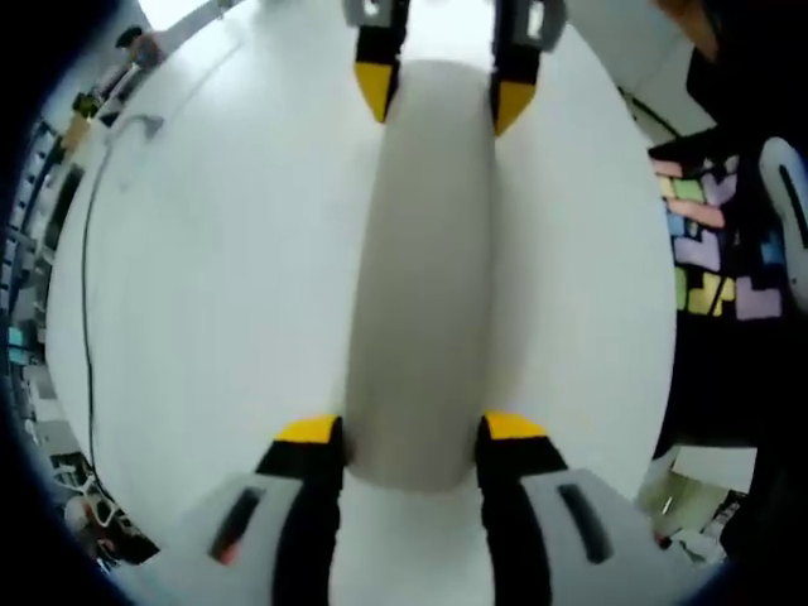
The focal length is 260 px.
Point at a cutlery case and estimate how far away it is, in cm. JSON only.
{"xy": [423, 277], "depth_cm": 9.2}
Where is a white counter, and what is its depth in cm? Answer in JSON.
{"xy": [215, 317], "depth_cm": 12.9}
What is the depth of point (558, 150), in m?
0.150
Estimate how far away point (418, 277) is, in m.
0.092
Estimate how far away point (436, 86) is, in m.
0.101
